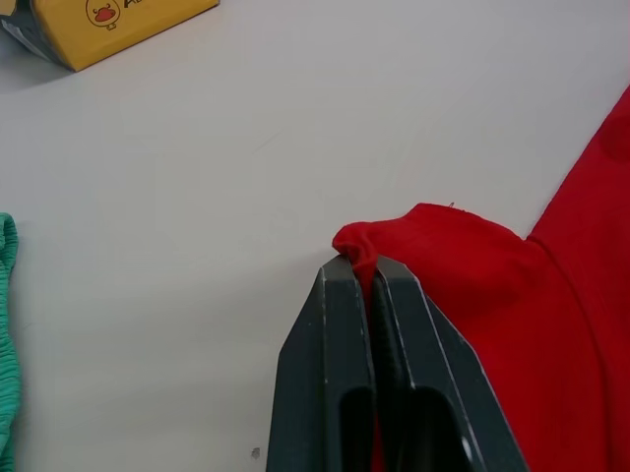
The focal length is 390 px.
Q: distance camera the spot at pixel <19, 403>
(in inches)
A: approx. 4.3 inches
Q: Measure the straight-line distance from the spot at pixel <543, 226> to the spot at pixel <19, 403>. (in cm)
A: approx. 16.8 centimetres
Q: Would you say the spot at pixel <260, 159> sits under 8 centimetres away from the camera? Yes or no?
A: no
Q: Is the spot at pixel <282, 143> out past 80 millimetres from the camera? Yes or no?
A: yes
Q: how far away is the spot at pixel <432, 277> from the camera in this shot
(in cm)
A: approx. 10.0 centimetres
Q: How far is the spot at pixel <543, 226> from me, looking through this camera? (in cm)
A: approx. 12.4 centimetres
